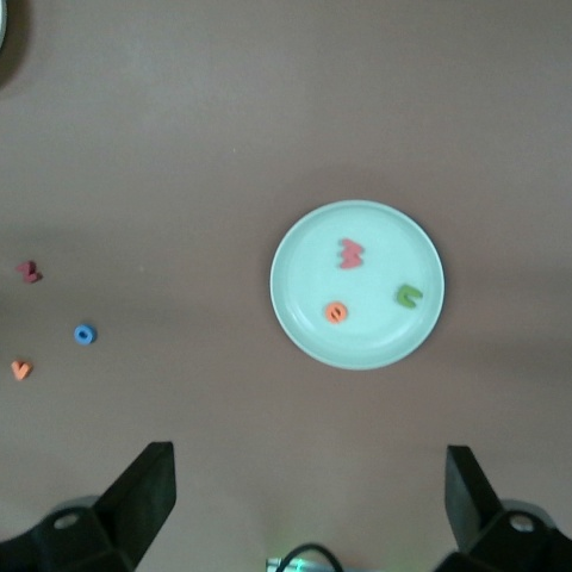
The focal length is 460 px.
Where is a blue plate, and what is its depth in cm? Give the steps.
Location: (356, 273)
Edge pixels: (271, 284), (443, 284)
Size in the image = 443 − 271 = 172 px
Actual size ≈ 19.7 cm
Distance = focal length × actual size ÷ size in the image = 460 × 19.7 ÷ 172 = 52.7 cm
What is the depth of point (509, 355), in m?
0.55
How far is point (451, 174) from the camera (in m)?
0.51
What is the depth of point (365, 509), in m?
0.63
